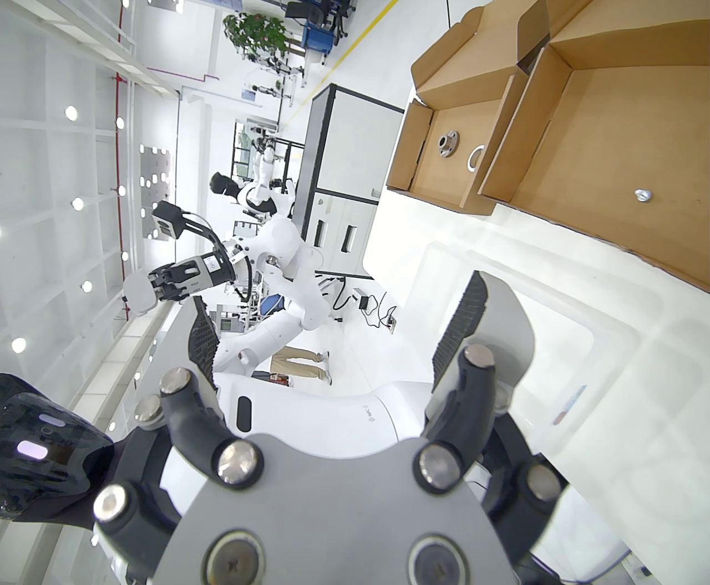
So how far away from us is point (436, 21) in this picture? Depth: 1778mm.
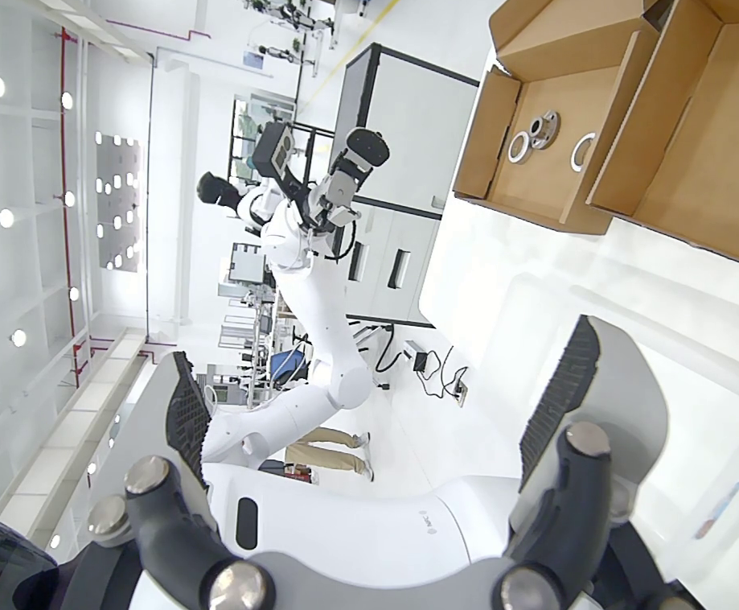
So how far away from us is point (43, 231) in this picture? Depth: 4740mm.
